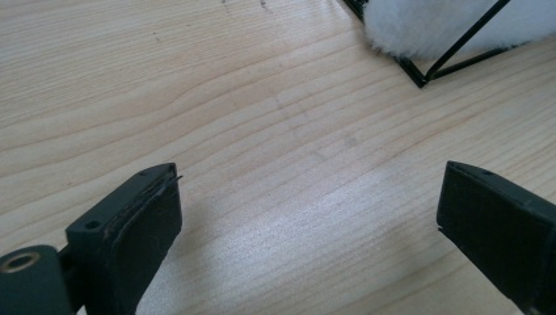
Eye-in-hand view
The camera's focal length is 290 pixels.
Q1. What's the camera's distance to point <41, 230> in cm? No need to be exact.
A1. 11 centimetres

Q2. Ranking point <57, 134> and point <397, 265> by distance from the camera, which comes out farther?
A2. point <57, 134>

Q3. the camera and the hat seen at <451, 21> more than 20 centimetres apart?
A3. no

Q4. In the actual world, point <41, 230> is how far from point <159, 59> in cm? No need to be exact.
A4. 9 centimetres

